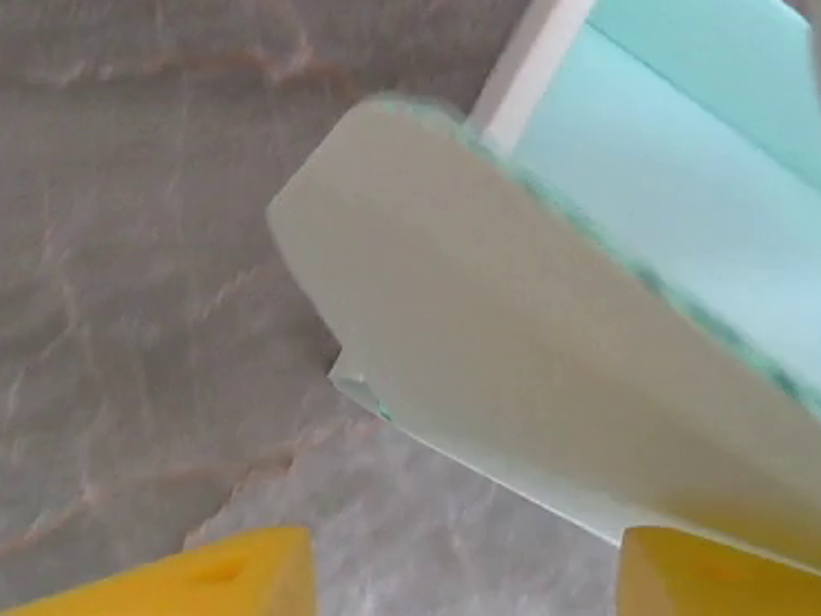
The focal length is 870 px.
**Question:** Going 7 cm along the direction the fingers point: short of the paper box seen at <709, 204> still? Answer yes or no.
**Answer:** Yes

